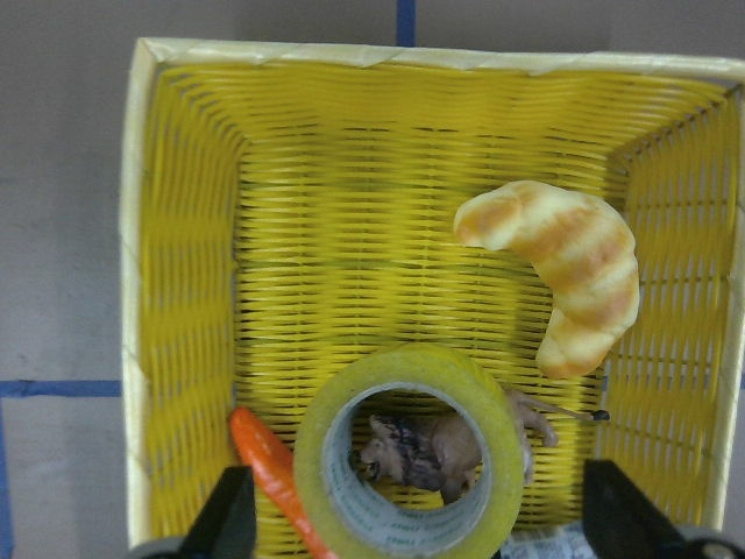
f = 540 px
Q1. Tell me how much farther the gripper must advance to line up with the roll seen at (357, 523).
A1. Still 3.8 in.

Q2. Alignment to the roll seen at (357, 523), two components please: lateral and vertical.
A2. That's 0.8 in to the left and 2.8 in down.

